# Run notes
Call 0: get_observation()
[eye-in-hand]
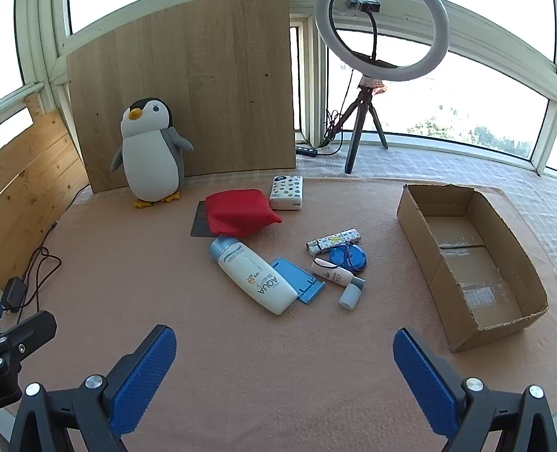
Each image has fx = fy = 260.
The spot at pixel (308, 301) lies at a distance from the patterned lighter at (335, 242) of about 10.2 cm.
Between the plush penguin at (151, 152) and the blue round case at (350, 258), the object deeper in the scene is the plush penguin.
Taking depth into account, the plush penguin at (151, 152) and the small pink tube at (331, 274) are 37.2 cm apart.
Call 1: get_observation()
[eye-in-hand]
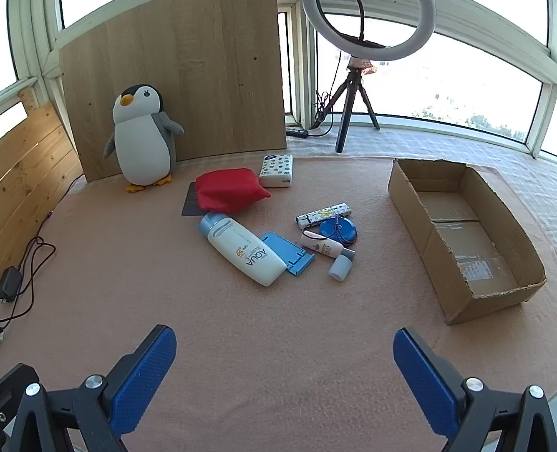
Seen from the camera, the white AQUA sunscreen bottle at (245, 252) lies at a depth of 30.8 cm.
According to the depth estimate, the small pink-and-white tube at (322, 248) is 32.3 cm from the camera.
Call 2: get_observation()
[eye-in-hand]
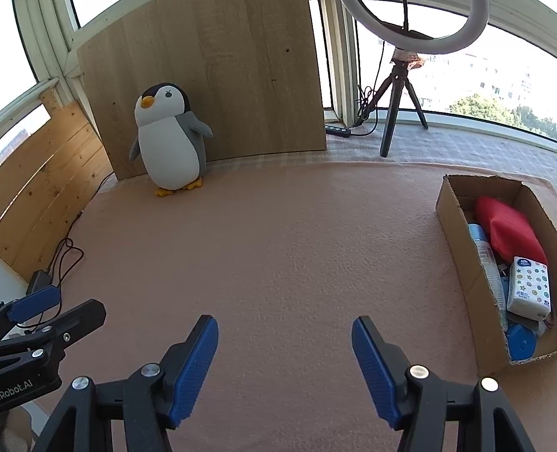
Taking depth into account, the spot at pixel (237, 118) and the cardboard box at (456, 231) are 41.9 cm apart.
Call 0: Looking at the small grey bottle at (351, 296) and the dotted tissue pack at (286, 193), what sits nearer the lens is the small grey bottle.
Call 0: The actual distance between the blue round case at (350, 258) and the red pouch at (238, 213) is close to 16.5 cm.
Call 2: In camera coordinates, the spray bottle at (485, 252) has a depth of 23.3 cm.
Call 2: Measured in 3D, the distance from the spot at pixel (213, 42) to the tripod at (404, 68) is 34.9 cm.
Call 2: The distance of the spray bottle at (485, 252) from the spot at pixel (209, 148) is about 51.7 cm.
